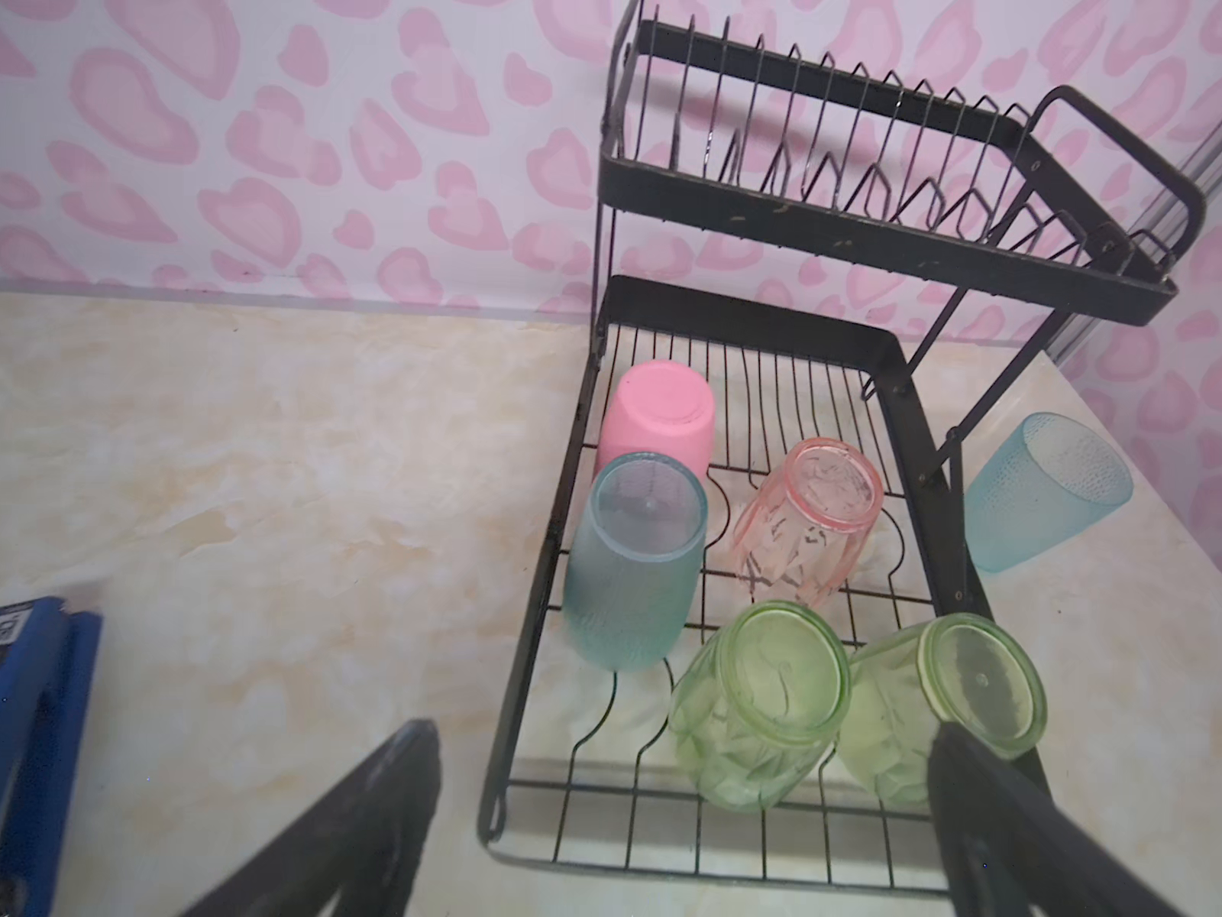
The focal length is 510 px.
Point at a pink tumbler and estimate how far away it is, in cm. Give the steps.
Pixel: (663, 406)
Endpoints: (604, 415), (713, 421)
Size in pixels = sqrt((713 - 604)**2 + (421 - 415)**2) = 109 px
Real size ~ 6.5 cm
Depth = focal length * real size / size in pixels = 510 * 6.5 / 109 = 30.4 cm
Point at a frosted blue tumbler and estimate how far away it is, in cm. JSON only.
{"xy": [1035, 466], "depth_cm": 35.0}
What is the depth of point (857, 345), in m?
0.509
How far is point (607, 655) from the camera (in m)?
0.289
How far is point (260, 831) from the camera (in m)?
0.255
